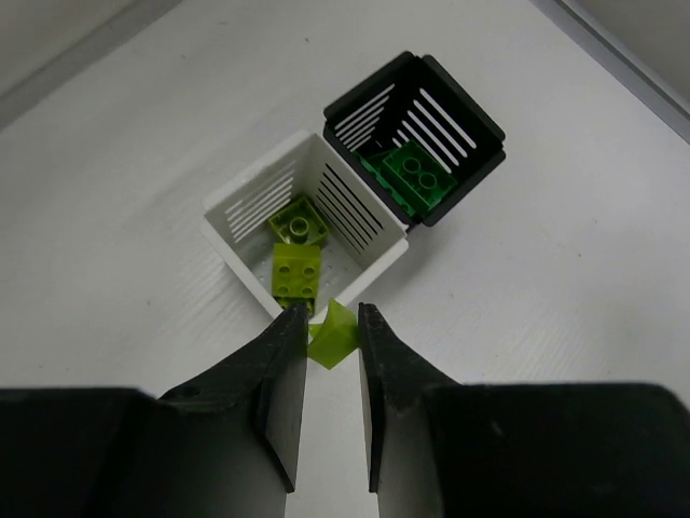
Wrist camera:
The actual distance between the surface at (654, 125) and the surface at (212, 15) is close to 0.42 meters.
Looking through the camera, the surface at (577, 471) is about 0.03 meters away.
Comparing the surface at (654, 125) with the surface at (26, 84), the nearer to the camera is the surface at (26, 84).
The depth of the surface at (340, 286) is 0.31 meters.
The surface at (400, 328) sits 0.32 meters from the camera.
The depth of the surface at (212, 15) is 0.35 meters.
The surface at (583, 264) sits 0.36 meters from the camera.
